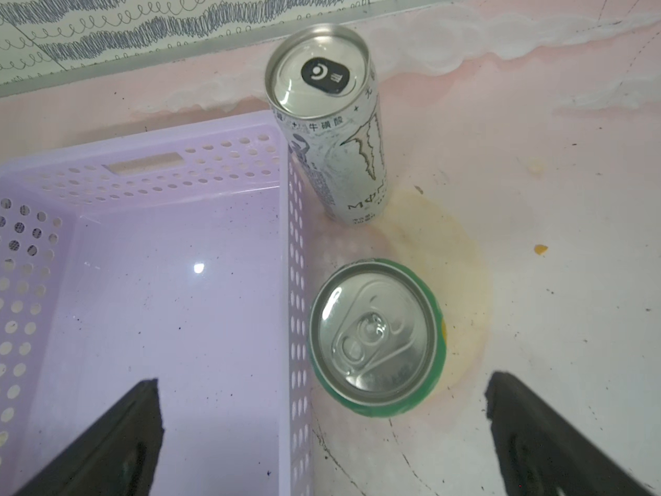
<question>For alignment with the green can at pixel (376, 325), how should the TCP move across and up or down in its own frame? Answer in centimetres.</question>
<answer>Right by 2.3 centimetres, down by 2.7 centimetres.</answer>
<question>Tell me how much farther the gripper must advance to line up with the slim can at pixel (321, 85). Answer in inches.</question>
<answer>Roughly 4.3 inches.</answer>
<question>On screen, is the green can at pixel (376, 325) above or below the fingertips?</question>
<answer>Above.</answer>
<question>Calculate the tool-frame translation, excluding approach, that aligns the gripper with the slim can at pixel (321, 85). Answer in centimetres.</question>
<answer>Left by 0.2 centimetres, up by 5.6 centimetres.</answer>
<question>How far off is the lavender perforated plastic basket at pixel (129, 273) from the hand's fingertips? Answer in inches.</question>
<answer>Roughly 11.1 inches.</answer>
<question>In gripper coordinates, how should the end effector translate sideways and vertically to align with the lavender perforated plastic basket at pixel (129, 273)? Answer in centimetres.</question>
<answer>Left by 17.6 centimetres, down by 11.2 centimetres.</answer>
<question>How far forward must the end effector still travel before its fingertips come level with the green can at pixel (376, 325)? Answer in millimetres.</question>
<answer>Roughly 50 millimetres.</answer>
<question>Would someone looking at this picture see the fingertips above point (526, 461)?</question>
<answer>Yes.</answer>
